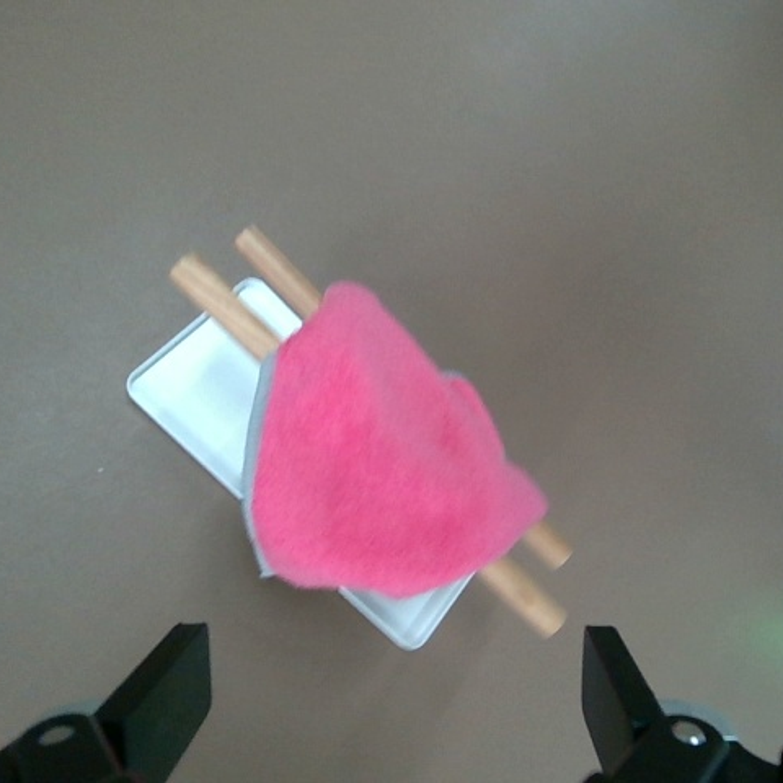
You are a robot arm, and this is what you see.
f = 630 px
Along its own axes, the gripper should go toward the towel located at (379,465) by 1.6cm left and 2.5cm up.
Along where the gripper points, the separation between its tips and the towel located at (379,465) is 10.6cm.
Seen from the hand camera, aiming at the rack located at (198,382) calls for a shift up.
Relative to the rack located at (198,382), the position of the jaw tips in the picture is lower.
